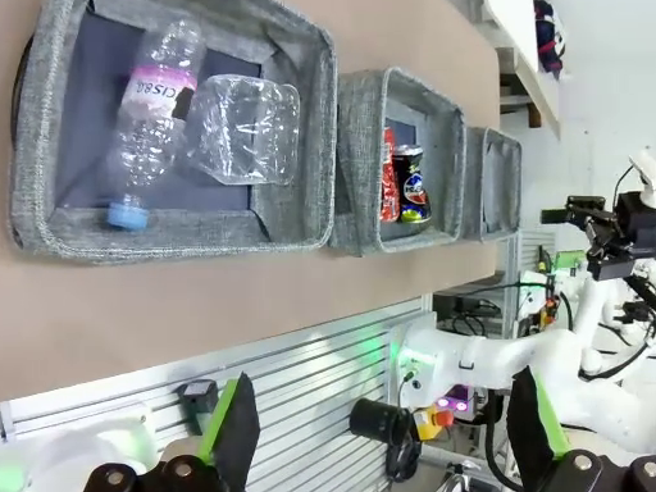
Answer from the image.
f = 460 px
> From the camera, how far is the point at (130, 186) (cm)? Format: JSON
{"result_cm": 34.6}
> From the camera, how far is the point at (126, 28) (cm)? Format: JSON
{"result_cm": 33.6}
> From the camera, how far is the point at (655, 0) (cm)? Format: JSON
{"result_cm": 211.0}
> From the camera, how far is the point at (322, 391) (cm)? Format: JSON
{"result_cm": 83.1}
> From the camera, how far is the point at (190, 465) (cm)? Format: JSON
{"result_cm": 10.0}
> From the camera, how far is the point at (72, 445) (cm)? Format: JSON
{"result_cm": 43.3}
